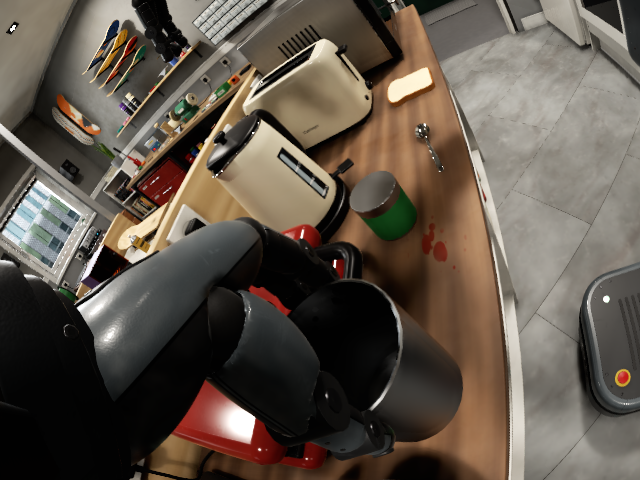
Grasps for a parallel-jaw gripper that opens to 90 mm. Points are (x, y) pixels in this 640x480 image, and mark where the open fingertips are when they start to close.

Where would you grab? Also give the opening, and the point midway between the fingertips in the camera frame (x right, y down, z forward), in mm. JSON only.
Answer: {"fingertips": [[357, 223], [406, 184]], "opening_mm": 90, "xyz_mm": [88, -50, 465]}

